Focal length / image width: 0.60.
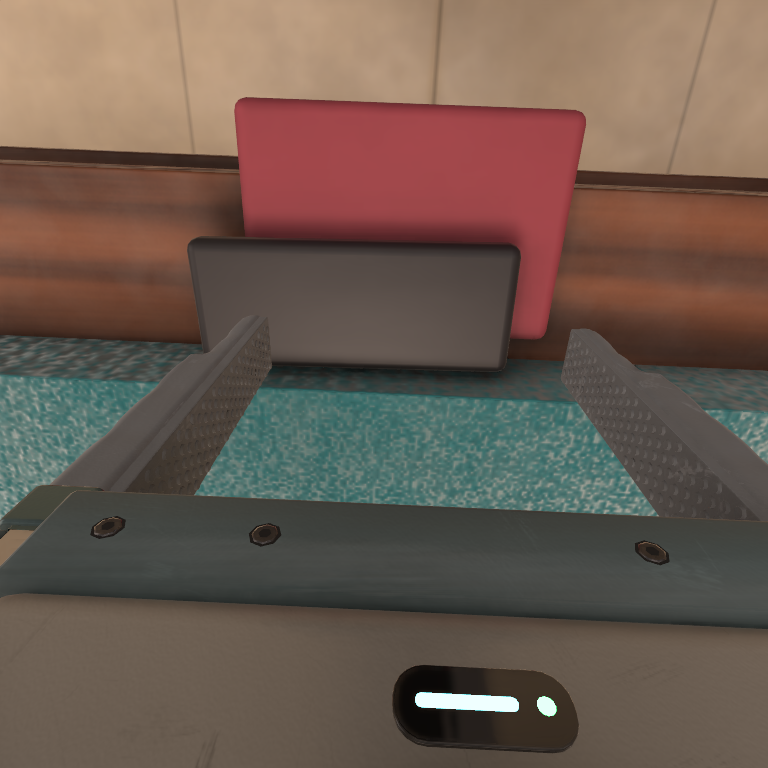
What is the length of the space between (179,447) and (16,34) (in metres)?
1.116

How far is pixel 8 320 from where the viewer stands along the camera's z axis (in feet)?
1.267

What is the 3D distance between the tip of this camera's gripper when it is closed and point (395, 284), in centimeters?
11.6

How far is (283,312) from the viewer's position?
0.322m

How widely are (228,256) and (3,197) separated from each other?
18.9cm

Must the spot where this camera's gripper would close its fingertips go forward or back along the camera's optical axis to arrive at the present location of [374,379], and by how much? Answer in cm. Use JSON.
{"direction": "forward", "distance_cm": 13.2}

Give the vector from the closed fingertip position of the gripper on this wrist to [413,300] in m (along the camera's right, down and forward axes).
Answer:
(0.005, -0.040, 0.108)

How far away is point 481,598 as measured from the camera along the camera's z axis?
0.063m

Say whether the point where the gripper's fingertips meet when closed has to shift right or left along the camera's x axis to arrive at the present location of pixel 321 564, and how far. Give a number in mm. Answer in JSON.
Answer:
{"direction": "left", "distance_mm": 23}

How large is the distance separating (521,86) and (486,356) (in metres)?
0.739

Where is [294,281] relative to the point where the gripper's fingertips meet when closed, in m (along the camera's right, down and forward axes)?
(-0.074, -0.052, 0.105)

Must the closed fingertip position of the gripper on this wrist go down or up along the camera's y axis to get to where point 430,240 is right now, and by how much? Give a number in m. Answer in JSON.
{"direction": "up", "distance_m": 0.081}

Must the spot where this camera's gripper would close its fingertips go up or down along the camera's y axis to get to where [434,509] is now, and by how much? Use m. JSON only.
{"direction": "down", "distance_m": 0.036}

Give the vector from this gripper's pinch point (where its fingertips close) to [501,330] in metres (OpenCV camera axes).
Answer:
(0.066, -0.021, 0.115)

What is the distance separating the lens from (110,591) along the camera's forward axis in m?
0.063

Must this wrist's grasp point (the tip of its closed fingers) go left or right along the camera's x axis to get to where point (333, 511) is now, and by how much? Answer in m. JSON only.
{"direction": "left", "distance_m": 0.023}

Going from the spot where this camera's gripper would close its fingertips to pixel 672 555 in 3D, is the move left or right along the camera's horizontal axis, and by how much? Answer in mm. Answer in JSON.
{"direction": "right", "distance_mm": 29}

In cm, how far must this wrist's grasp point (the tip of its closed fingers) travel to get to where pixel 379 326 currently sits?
12.1

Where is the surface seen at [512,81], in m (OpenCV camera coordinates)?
(0.227, -0.535, 0.835)

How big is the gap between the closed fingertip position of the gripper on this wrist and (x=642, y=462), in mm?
99
